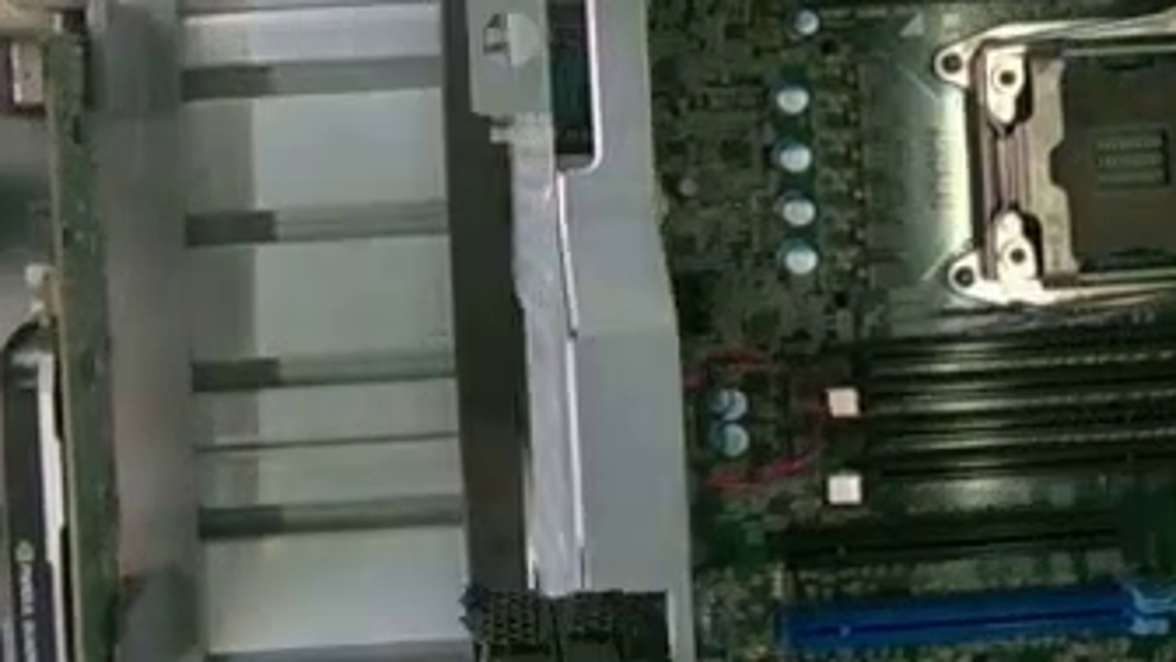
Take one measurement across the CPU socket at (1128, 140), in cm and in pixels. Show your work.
True size ~ 7.4 cm
Edges: (1121, 19), (1139, 299)
Size in the image = sqrt((1139 - 1121)**2 + (299 - 19)**2) = 281 px
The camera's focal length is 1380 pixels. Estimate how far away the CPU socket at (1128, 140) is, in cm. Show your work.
Depth = focal length * true size / size in the image = 1380 * 7.4 / 281 = 36.3 cm
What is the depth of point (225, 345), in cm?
37.6
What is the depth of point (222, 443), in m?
0.376
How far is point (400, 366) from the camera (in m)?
0.376
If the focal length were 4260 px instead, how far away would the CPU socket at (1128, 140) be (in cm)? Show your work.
Depth = focal length * true size / size in the image = 4260 * 7.4 / 281 = 112.2 cm
